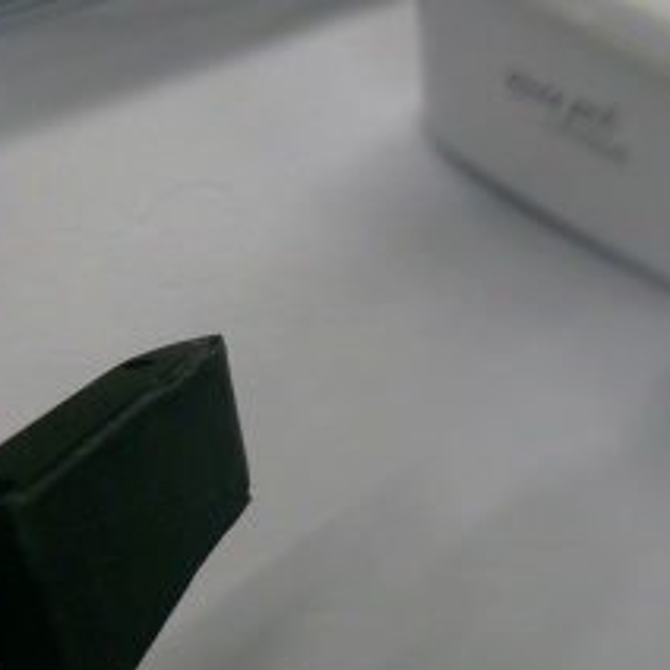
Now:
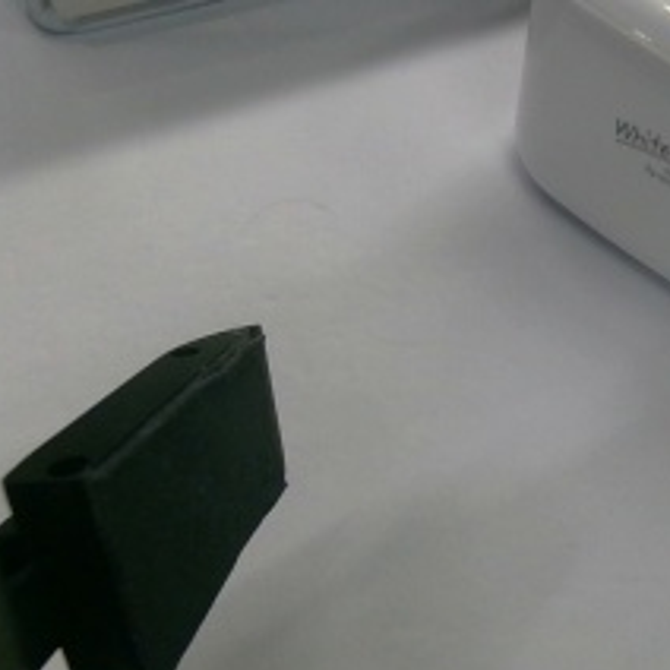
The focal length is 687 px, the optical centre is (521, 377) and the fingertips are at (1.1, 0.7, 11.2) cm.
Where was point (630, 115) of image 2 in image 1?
[516, 66]
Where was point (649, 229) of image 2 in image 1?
[558, 188]
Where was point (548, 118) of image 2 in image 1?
[442, 80]
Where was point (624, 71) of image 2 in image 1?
[501, 17]
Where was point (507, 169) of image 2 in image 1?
[418, 139]
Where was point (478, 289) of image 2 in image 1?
[393, 265]
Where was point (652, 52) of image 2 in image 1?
out of view
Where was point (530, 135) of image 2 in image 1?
[430, 100]
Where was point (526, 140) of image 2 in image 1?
[427, 107]
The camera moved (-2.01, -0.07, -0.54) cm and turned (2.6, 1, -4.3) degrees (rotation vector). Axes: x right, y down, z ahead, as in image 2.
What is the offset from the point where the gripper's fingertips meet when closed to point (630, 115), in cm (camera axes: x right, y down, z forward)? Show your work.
Same point in image 1: (516, 66)
Lens distortion: small
Without the rotation = (516, 66) rotated by (-2.6, -1, 4.3) degrees = (526, 103)
Parallax in x = 526 - 630 = -104 px
Pixels from centre = 526 - 521 = 5 px
Depth = (focal length * move right - pixels from centre * move ahead) / parallax = (687 * (-2.01) - 5 * (-0.54)) / (-104) = (-1380.87 - (-2.7)) / (-104) = -1378.17 / (-104) = 13.3 cm
Right of the camera = (x - centre x) * depth / focal length = (630 - 521) * 13.3 / 687 = 2.1 cm
Down from the camera = (y - centre y) * depth / focal length = (115 - 377) * 13.3 / 687 = -5.1 cm
From the fingertips = (right, down, depth) - fingertips = (2.1, -5.1, 13.3) - (1.1, 0.7, 11.2) = (1.0, -5.8, 2.1) cm
Between the fingers? no
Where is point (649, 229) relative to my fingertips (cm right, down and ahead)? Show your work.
Same point in image 1: (558, 188)
Lens distortion: small
Without the rotation = (558, 188) rotated by (-2.6, -1, 4.3) degrees = (558, 224)
Parallax in x = 558 - 649 = -91 px
Pixels from centre = 558 - 521 = 37 px
Depth = (focal length * move right - pixels from centre * move ahead) / parallax = (687 * (-2.01) - 37 * (-0.54)) / (-91) = (-1380.87 - (-19.98)) / (-91) = -1360.89 / (-91) = 15.0 cm
Right of the camera = (x - centre x) * depth / focal length = (649 - 521) * 15.0 / 687 = 2.8 cm
Down from the camera = (y - centre y) * depth / focal length = (229 - 377) * 15.0 / 687 = -3.2 cm
From the fingertips = (right, down, depth) - fingertips = (2.8, -3.2, 15.0) - (1.1, 0.7, 11.2) = (1.7, -3.9, 3.8) cm
Between the fingers? no
